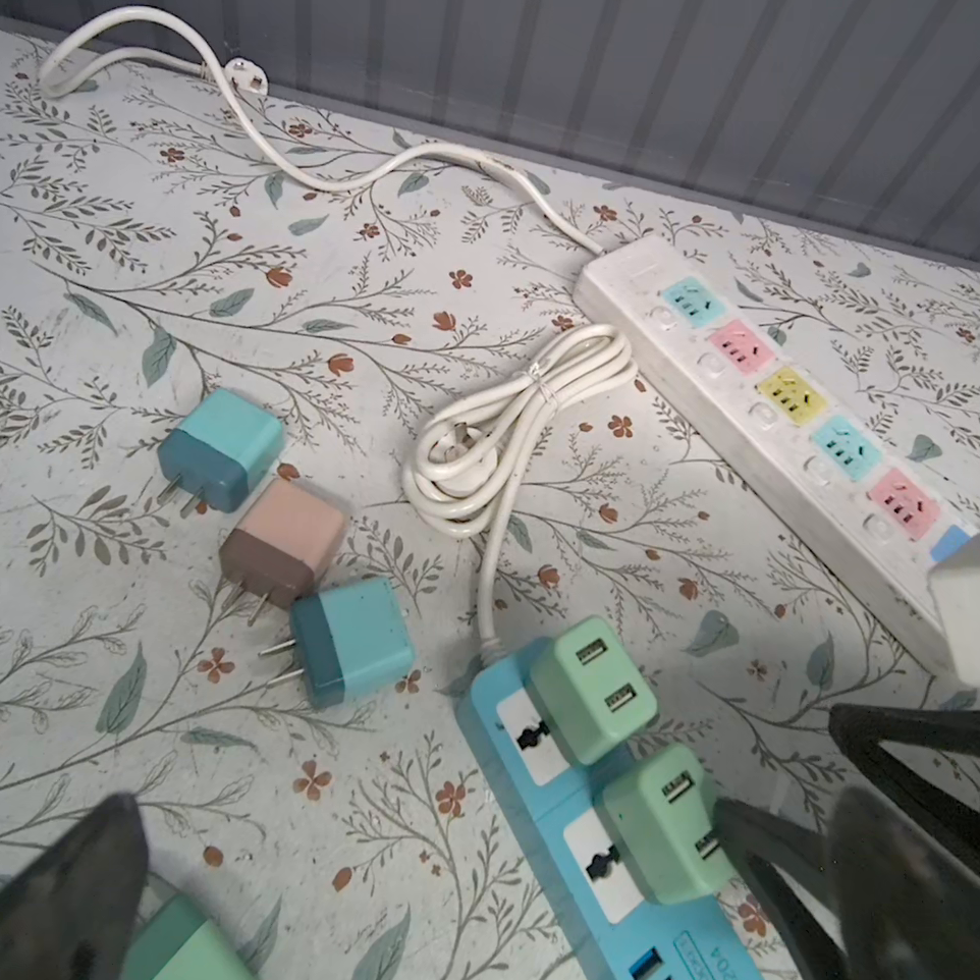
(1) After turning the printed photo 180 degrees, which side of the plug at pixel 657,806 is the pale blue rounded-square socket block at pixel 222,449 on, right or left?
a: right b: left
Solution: a
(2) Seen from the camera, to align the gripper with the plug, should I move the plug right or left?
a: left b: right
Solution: a
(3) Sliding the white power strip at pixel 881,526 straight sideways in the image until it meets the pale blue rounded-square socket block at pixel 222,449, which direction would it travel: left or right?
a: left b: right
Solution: a
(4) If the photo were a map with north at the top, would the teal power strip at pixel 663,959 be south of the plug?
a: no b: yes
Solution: b
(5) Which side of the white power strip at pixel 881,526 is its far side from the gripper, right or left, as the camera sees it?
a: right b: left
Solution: a
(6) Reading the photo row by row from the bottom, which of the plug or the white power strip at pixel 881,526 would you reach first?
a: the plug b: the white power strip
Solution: a
